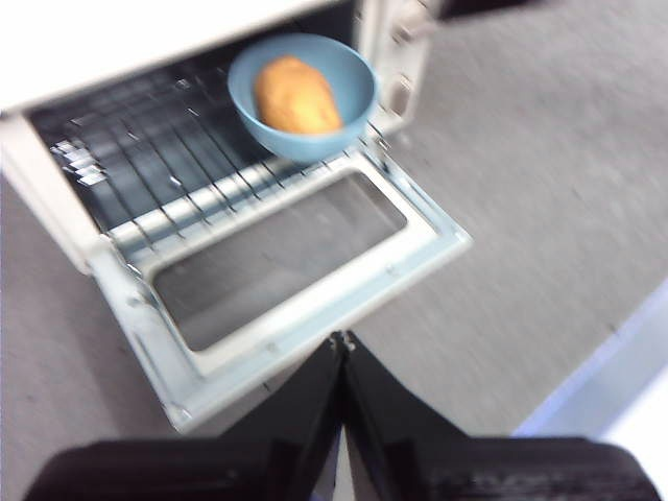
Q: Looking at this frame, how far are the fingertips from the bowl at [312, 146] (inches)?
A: 11.3 inches
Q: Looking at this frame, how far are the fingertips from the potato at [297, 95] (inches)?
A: 12.3 inches
